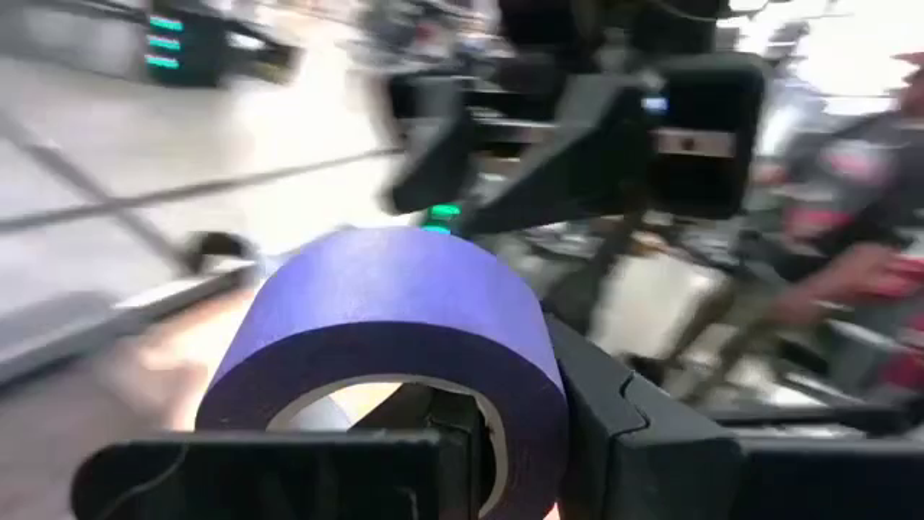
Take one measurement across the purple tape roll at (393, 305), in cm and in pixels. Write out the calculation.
Actual size ≈ 5.2 cm
Edges: (251, 309), (565, 406)
Size in pixels = √((565 − 251)² + (406 − 309)²) = 329 px
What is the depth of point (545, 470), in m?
0.076
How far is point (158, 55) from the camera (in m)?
3.169
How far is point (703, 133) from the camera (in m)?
0.184
